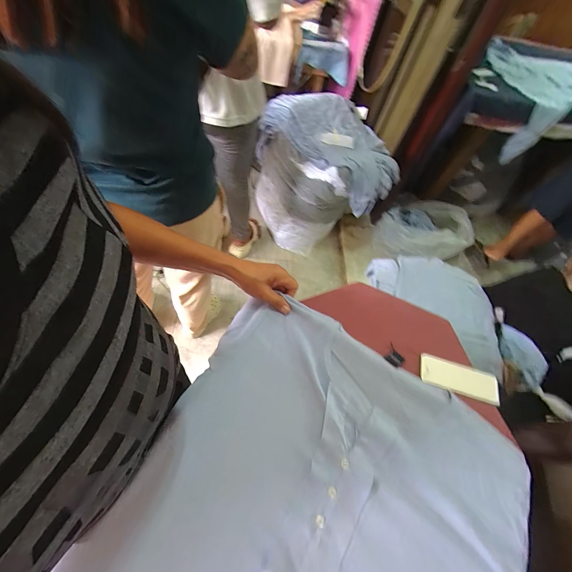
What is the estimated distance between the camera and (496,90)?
106.1 centimetres

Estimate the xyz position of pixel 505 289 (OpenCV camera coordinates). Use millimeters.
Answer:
(672, 11, 799)

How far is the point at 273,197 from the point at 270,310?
1196 mm

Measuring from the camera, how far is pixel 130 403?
0.20 meters

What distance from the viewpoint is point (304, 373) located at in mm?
406

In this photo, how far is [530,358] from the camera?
2.088 ft

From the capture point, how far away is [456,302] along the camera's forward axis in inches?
28.15

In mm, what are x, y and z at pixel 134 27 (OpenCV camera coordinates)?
(-158, -271, 273)

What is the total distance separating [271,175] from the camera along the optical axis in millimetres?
1455

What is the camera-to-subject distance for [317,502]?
1.091 feet

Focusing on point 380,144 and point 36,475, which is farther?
point 380,144

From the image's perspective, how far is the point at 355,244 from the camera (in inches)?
63.51

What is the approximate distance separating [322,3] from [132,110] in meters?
1.48

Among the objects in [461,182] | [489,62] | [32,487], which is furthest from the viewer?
[461,182]

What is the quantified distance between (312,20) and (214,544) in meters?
1.84

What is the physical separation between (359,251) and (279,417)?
1.35 metres

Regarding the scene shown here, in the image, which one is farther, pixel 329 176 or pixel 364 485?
pixel 329 176

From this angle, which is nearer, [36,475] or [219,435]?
[36,475]

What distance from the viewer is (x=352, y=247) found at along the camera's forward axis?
1616 mm

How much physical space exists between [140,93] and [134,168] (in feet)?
0.46

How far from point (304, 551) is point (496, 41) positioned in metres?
2.13

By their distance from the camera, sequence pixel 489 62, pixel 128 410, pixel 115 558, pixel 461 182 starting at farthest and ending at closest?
pixel 461 182 > pixel 489 62 > pixel 115 558 > pixel 128 410

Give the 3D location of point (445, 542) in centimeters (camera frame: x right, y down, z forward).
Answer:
(19.7, 31.6, 32.2)
